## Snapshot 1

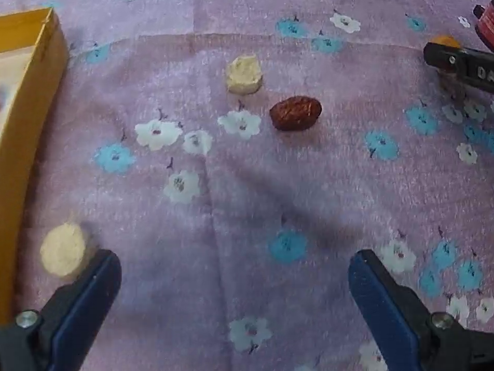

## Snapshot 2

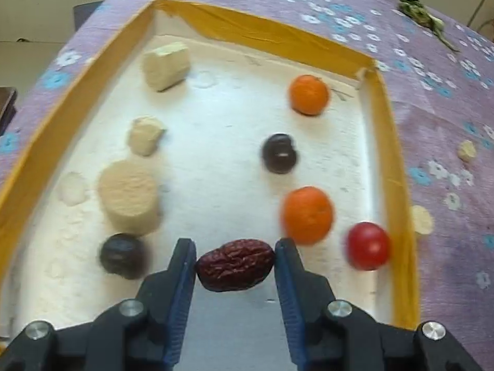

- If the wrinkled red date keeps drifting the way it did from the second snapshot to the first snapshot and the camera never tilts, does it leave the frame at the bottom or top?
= top
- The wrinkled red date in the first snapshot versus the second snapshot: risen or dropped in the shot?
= risen
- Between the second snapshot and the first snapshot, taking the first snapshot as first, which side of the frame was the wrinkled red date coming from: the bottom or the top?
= the top
